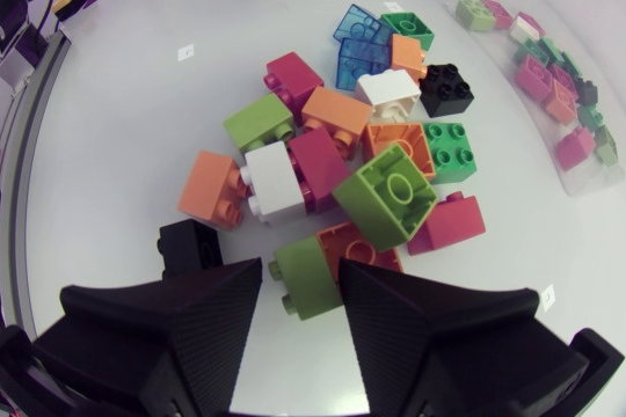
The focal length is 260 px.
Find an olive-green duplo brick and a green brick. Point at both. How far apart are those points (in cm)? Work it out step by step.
Olive-green duplo brick: pixel (299, 266), depth ~ 10.5 cm
Green brick: pixel (387, 197), depth ~ 9.7 cm
Difference in the image plane ~ 4.4 cm
Depth difference = 10.5 - 9.7 = 0.8 cm
Distance = sqrt(difference in the image plane**2 + depth difference**2) = sqrt(4.4**2 + 0.8**2) = 4.5 cm
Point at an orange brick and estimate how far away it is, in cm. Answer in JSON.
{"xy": [215, 191], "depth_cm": 11.6}
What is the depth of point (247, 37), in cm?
18.9
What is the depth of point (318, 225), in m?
0.14
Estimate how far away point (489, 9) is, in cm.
14.2
